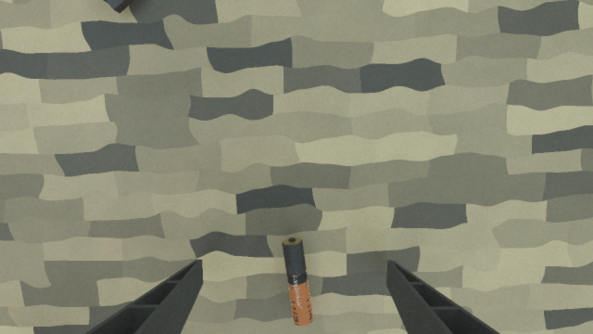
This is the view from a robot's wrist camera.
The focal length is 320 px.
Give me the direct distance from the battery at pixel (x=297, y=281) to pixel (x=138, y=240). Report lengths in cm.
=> It comes to 8.6 cm.
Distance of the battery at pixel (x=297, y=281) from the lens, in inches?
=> The depth is 6.4 in.
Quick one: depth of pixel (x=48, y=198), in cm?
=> Roughly 16.8 cm from the viewpoint.
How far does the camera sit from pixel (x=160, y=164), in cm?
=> Somewhere near 16.5 cm.
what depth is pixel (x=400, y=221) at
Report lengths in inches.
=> Around 6.7 in.
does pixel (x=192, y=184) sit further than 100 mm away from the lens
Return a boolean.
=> true
